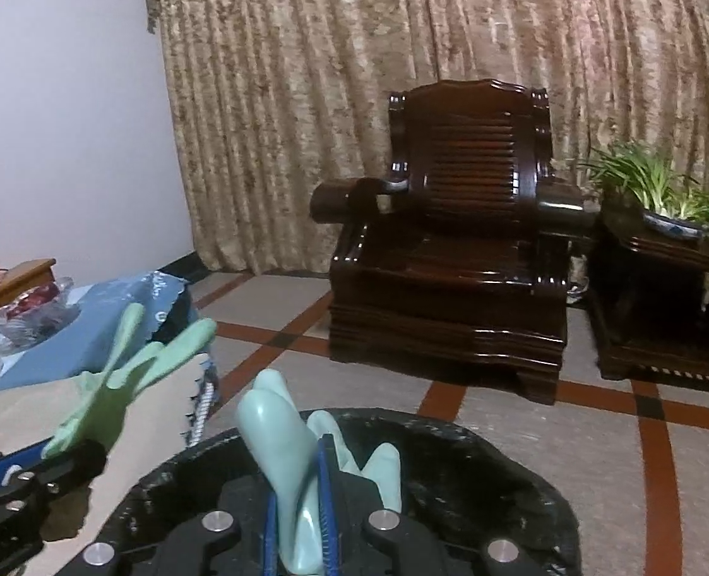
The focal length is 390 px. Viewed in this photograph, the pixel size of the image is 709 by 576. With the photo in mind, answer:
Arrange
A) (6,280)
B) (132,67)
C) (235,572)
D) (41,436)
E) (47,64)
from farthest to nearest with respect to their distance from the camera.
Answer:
(132,67) > (47,64) > (6,280) > (41,436) > (235,572)

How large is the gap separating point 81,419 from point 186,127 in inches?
103.34

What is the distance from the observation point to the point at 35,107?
4.598 ft

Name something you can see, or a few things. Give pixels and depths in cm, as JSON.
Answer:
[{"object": "dark wooden armchair", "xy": [461, 269], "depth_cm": 115.2}, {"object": "black trash bag", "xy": [518, 496], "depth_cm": 23.2}, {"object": "patterned curtain", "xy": [424, 74], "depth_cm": 158.5}]

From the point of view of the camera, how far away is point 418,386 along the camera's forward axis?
1209 millimetres

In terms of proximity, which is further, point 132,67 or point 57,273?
point 132,67

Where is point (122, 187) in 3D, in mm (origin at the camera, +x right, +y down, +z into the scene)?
(-1372, -669, 2016)

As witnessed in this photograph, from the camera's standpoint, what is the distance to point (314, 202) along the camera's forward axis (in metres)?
1.221

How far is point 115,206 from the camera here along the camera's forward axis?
198.0cm

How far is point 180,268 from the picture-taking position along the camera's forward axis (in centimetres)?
245.9

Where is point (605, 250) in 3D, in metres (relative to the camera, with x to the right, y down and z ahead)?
(0.956, -0.178, 1.247)

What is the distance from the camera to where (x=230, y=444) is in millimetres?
323

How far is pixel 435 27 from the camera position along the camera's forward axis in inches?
57.57

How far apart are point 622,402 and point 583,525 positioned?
0.525 meters

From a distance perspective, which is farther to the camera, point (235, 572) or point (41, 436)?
point (41, 436)

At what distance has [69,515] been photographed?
0.375 feet

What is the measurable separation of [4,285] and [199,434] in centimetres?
135.9

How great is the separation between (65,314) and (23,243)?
125.6 cm
